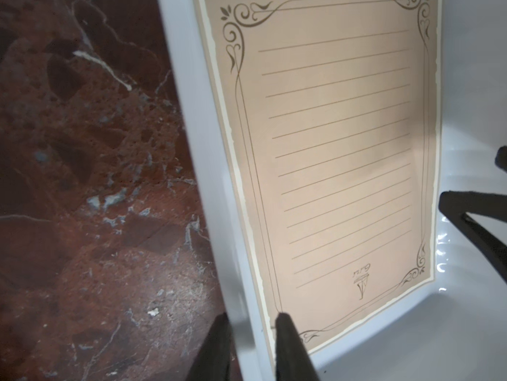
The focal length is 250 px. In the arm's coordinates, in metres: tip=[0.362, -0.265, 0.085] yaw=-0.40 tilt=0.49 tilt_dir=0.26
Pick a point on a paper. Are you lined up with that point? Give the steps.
Paper: at (321, 47)
Going straight down, the gripper lands at: (253, 326)
Offset right in the picture ≈ 0.073 m
Offset up in the picture ≈ 0.121 m
Picture right, in the arm's axes = (cos(yaw), sin(yaw)) = (cos(-0.40), sin(-0.40)) = (0.921, -0.389)
Picture up, in the arm's axes = (-sin(yaw), cos(yaw)) = (0.389, 0.921)
Move = offset right * picture right + offset up * picture up = 0.073 * (0.921, -0.389) + 0.121 * (0.389, 0.921) = (0.114, 0.083) m
Target = tip + move = (0.362, -0.265) + (0.114, 0.083) = (0.476, -0.182) m
Distance to move = sqrt(0.114^2 + 0.083^2) = 0.141 m
Lined up (within 0.02 m)? 0.141 >= 0.02, so no
